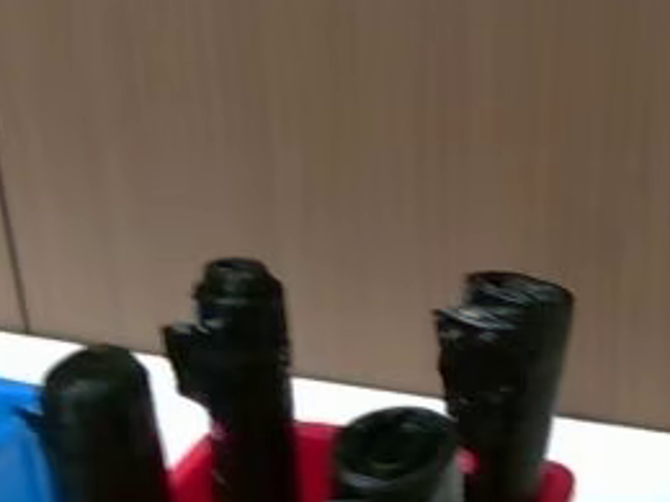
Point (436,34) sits 57.5 centimeters from the camera.
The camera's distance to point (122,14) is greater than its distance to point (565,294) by 25.2 centimeters.
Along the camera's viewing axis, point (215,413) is 45.0 centimeters out.
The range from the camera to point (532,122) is 57.0 centimeters.
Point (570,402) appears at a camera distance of 62.3 centimeters.
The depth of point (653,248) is 56.6 centimeters.
